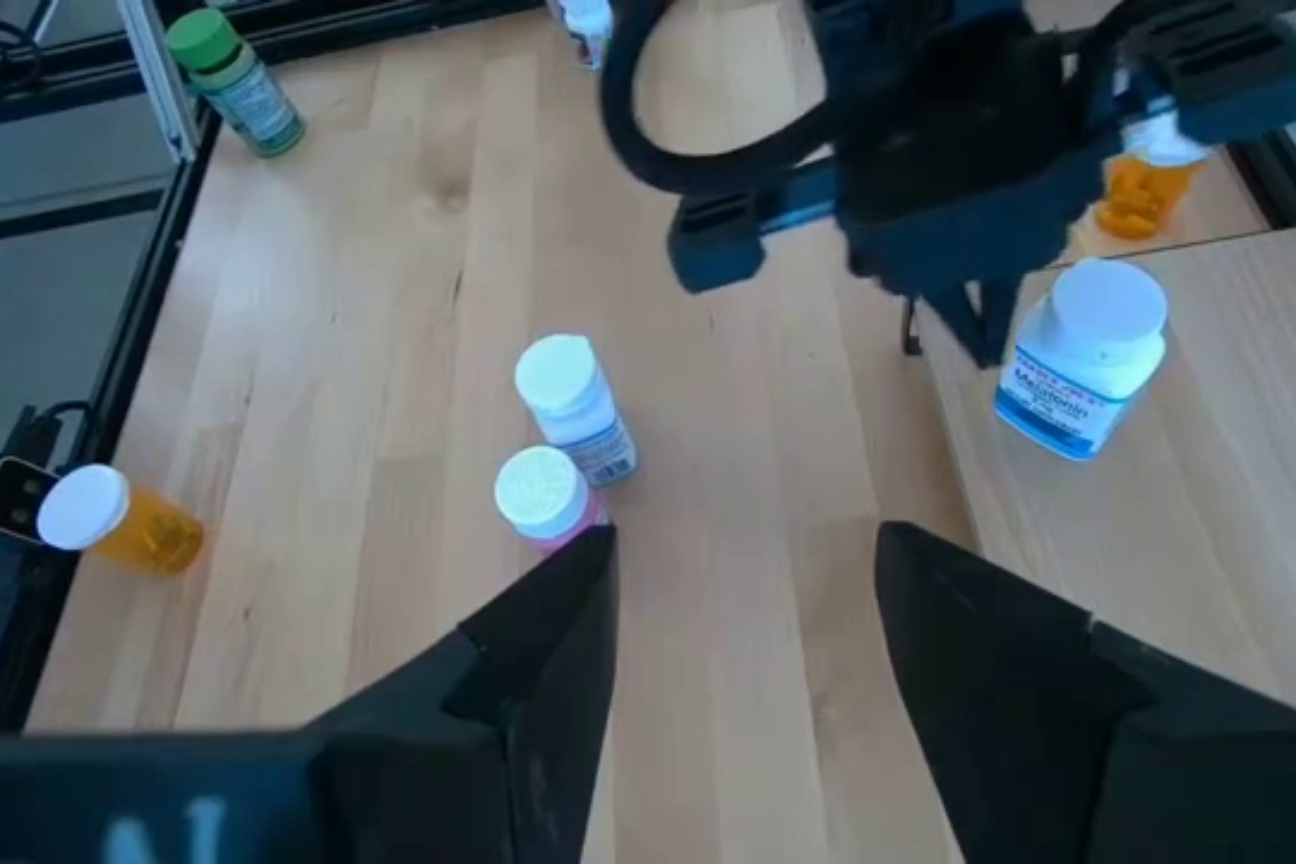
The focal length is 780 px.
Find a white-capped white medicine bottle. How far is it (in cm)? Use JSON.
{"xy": [1090, 346], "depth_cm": 28.3}
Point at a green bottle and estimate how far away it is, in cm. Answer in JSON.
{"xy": [222, 63], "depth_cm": 55.5}
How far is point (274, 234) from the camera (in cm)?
57.4
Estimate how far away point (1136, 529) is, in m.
0.31
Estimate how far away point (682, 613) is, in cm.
37.7
